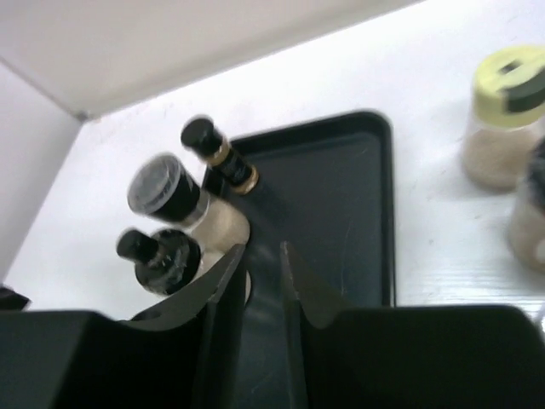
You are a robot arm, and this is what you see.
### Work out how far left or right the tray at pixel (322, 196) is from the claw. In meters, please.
right: 0.060

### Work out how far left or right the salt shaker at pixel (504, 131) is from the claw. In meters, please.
right: 0.171

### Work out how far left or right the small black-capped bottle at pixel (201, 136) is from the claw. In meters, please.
left: 0.070

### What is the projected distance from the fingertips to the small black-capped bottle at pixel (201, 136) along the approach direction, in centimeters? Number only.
20.2

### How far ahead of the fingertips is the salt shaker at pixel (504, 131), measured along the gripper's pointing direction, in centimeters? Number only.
11.2

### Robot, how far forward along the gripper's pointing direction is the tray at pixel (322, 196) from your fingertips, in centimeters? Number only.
16.9

